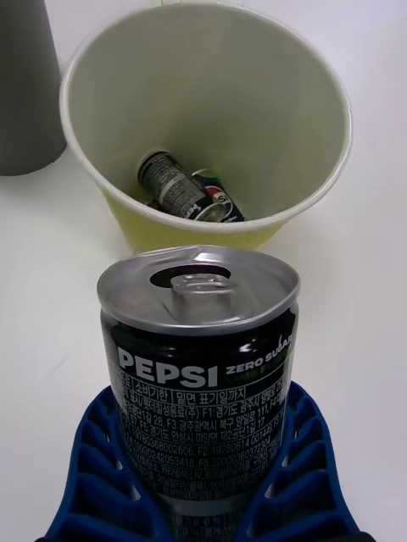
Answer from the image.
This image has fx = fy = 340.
Q: Depth check: which is nearer the camera, the point at (133, 179) or the point at (86, 168)?
A: the point at (86, 168)
Q: camera to the point at (333, 284) distance pls
Answer in cm.
A: 44.2 cm
Q: If you measured straight from the point at (133, 179) to the point at (333, 284) with a ruler, what would you get? Answer in cm.
A: 29.0 cm
Q: Which has the lower depth value, the point at (85, 45) or the point at (326, 43)?
A: the point at (85, 45)
Q: Tell me how far it is between the point at (86, 168) and the point at (85, 45). Answer in cm.
A: 10.8 cm
Q: What's the camera's distance to the point at (304, 91)? Answer in cm.
A: 28.5 cm
Q: So how far is the point at (326, 43) from the point at (304, 91)? Answer in cm.
A: 42.1 cm
